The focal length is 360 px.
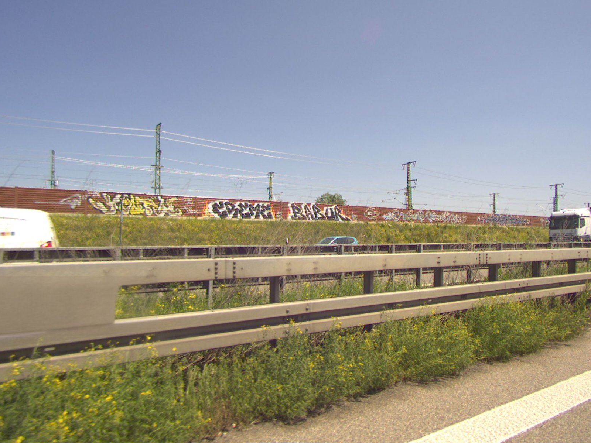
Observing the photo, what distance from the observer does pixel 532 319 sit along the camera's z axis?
464 cm

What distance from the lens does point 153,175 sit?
1730 inches

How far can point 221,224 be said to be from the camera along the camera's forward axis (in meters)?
35.8

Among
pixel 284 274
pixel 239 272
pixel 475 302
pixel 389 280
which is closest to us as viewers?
pixel 239 272

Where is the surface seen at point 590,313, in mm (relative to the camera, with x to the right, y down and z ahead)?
(4921, 1478, 6152)

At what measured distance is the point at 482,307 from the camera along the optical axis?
4.50 metres

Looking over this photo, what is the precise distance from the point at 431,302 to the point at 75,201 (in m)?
34.7

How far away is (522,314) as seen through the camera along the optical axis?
4.45 m

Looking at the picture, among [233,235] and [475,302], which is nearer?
[475,302]

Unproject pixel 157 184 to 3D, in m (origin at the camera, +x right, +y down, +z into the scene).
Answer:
(-16.85, -4.35, 44.24)

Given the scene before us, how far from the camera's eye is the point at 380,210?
5102 cm

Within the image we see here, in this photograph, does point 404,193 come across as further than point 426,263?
Yes

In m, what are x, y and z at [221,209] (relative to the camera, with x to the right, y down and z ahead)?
(-7.93, -1.27, 38.90)

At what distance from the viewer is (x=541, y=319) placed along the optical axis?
4.75 meters

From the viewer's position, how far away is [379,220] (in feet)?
158

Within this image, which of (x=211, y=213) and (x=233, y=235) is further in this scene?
(x=211, y=213)

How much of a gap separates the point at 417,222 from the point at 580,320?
47974 millimetres

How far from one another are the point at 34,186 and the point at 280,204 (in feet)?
78.3

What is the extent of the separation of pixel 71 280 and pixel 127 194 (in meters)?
34.4

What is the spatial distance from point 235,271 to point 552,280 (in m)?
5.69

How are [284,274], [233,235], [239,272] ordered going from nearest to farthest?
[239,272]
[284,274]
[233,235]

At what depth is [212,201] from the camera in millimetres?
38465

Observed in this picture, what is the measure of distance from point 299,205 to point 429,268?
3894cm
